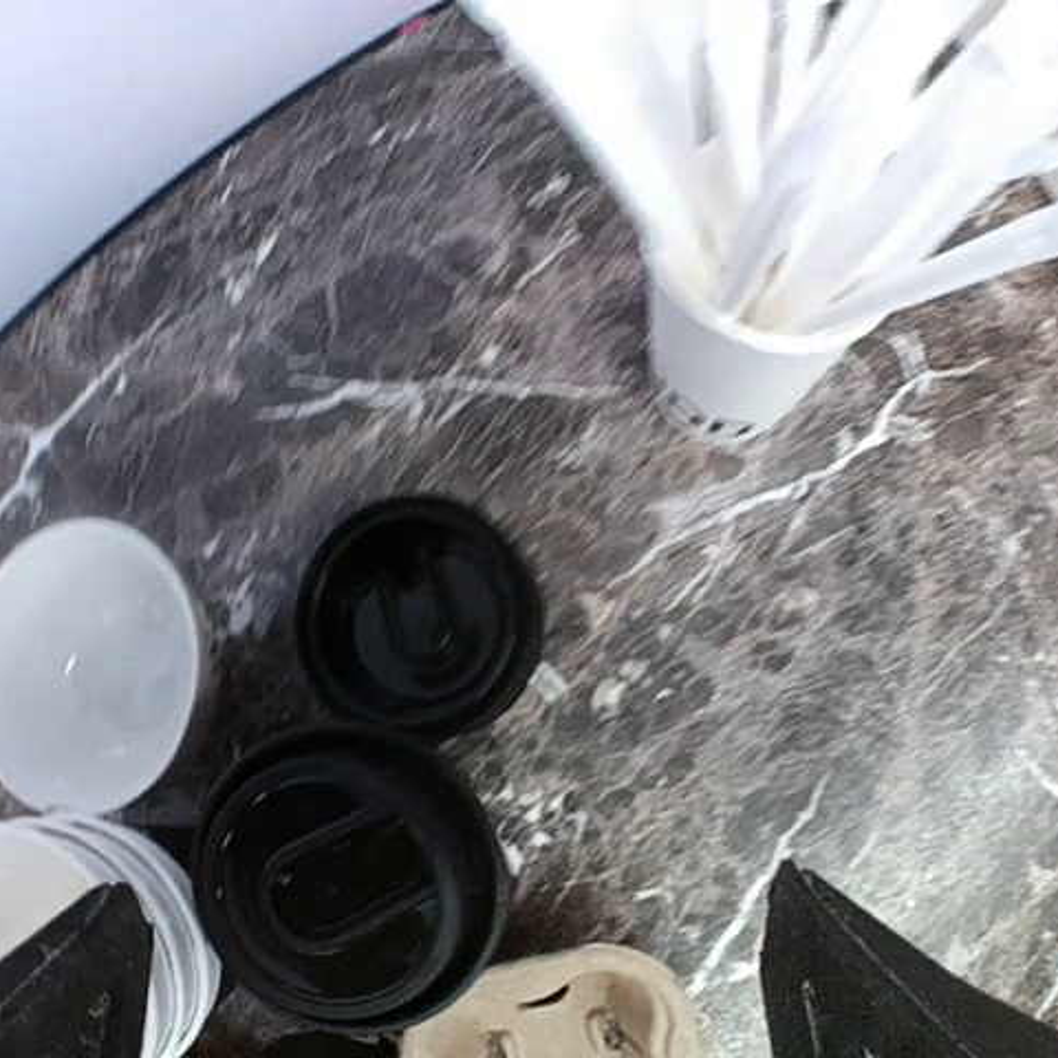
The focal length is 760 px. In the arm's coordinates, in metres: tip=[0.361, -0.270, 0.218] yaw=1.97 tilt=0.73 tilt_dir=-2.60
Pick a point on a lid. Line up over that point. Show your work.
Lid: at (419, 633)
Spot straight below the gripper: (502, 851)
Gap right in the picture ≈ -0.035 m
Gap up in the picture ≈ 0.072 m
Picture right, in the arm's axes = (cos(yaw), sin(yaw)) = (cos(1.97), sin(1.97)) = (-0.389, 0.921)
Picture up, in the arm's axes = (-sin(yaw), cos(yaw)) = (-0.921, -0.389)
Move = gap right × picture right + gap up × picture up = -0.035 × (-0.389, 0.921) + 0.072 × (-0.921, -0.389) = (-0.053, -0.060) m
Target = tip + move = (0.361, -0.270) + (-0.053, -0.060) = (0.308, -0.330) m
Distance to move = √((-0.053)² + (-0.060)²) = 0.080 m
Lined up already (within 0.02 m)? 0.080 ≥ 0.02, so no
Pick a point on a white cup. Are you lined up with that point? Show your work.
White cup: at (87, 666)
Spot straight below the gripper: (502, 851)
Gap right in the picture ≈ -0.186 m
Gap up in the picture ≈ 0.061 m
Picture right, in the arm's axes = (cos(yaw), sin(yaw)) = (cos(1.97), sin(1.97)) = (-0.389, 0.921)
Picture up, in the arm's axes = (-sin(yaw), cos(yaw)) = (-0.921, -0.389)
Move = gap right × picture right + gap up × picture up = -0.186 × (-0.389, 0.921) + 0.061 × (-0.921, -0.389) = (0.016, -0.195) m
Target = tip + move = (0.361, -0.270) + (0.016, -0.195) = (0.377, -0.465) m
Distance to move = √(0.016² + (-0.195)²) = 0.196 m
Lined up (within 0.02 m)? 0.196 ≥ 0.02, so no
